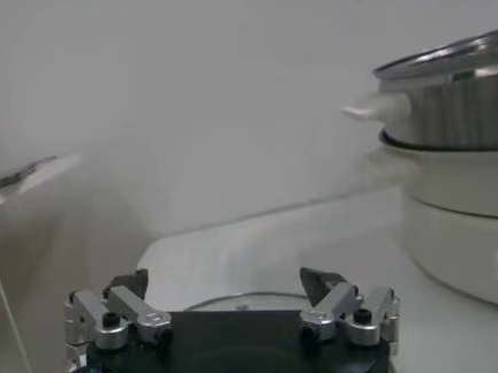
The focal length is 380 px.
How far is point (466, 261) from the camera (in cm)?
32.7
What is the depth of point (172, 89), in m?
0.68
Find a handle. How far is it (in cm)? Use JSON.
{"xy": [382, 107], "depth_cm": 34.0}
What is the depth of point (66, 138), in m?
0.73
